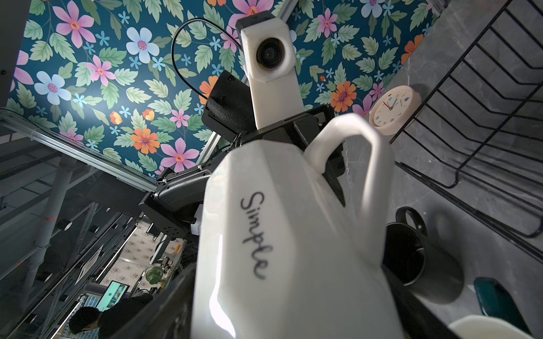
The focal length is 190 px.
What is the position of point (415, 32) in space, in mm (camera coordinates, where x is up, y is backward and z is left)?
(417, -645, -442)

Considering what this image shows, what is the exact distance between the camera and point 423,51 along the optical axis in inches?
21.89

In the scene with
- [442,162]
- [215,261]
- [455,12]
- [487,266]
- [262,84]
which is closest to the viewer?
[215,261]

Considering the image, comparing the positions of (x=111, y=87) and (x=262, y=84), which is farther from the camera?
(x=111, y=87)

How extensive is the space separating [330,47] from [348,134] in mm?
652

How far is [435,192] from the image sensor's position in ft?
1.16

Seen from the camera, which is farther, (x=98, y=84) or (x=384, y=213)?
(x=98, y=84)

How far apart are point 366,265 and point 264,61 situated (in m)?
0.14

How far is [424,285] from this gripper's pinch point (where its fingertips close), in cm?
25.1

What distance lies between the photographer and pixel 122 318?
6.084 ft

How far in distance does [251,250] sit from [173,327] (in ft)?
0.15

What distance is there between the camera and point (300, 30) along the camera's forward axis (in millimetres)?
600

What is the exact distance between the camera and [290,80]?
0.541ft

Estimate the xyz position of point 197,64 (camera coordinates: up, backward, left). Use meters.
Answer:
(0.293, -0.599, 0.273)

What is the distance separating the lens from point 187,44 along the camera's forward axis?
57.6cm

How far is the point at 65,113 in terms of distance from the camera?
60.2 cm

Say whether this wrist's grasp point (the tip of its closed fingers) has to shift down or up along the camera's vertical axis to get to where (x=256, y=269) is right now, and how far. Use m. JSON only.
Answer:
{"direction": "up", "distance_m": 0.020}

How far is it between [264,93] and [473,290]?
36.3 cm

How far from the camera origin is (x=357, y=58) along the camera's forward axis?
0.65 meters

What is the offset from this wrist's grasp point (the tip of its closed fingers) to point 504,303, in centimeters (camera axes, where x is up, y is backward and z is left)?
(-6.9, -7.7, -20.0)

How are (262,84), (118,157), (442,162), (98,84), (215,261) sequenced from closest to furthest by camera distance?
(215,261) < (262,84) < (442,162) < (98,84) < (118,157)

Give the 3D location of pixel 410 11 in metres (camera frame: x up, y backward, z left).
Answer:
(0.464, -0.619, -0.410)

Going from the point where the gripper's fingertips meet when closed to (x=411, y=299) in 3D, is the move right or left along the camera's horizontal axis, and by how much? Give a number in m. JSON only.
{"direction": "right", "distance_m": 0.047}

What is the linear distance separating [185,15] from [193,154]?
404mm

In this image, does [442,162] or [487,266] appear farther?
[442,162]

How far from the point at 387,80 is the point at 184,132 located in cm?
74.9

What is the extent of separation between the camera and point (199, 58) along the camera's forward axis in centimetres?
59.4
